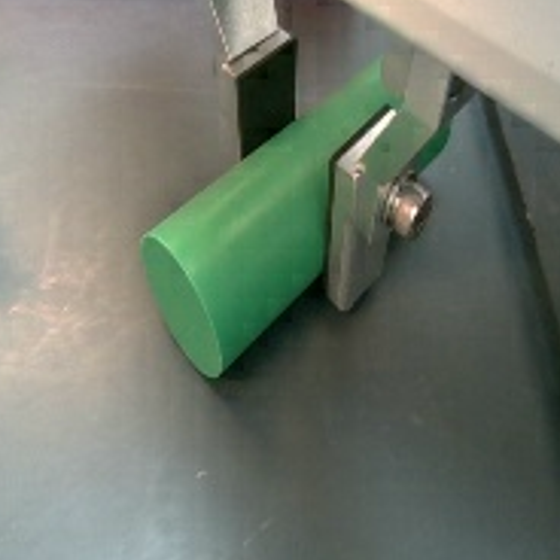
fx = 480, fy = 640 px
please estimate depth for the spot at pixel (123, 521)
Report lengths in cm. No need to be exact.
11 cm

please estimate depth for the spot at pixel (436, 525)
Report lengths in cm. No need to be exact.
11 cm

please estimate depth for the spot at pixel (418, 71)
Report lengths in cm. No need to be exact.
10 cm

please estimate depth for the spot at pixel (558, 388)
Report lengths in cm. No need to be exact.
14 cm

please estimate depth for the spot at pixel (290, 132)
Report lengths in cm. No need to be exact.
14 cm

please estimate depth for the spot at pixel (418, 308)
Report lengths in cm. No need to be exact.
15 cm

